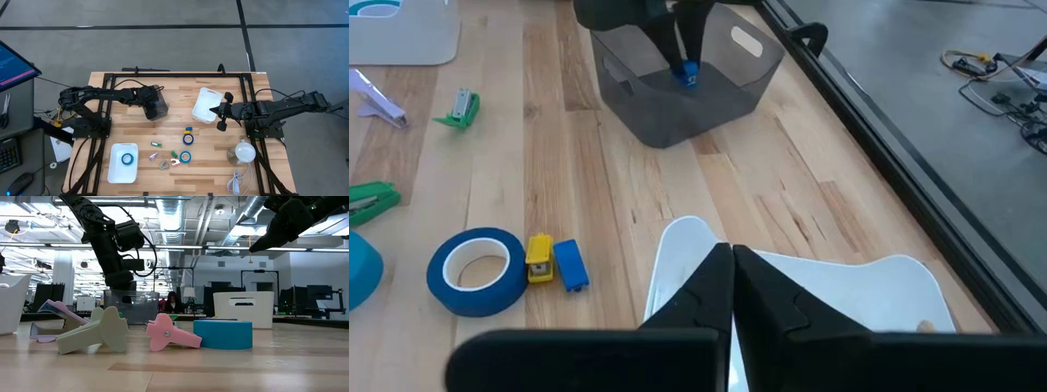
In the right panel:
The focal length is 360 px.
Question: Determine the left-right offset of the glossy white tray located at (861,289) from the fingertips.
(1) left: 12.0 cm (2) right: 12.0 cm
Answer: 2

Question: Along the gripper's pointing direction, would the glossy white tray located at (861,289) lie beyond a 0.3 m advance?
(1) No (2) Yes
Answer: 1

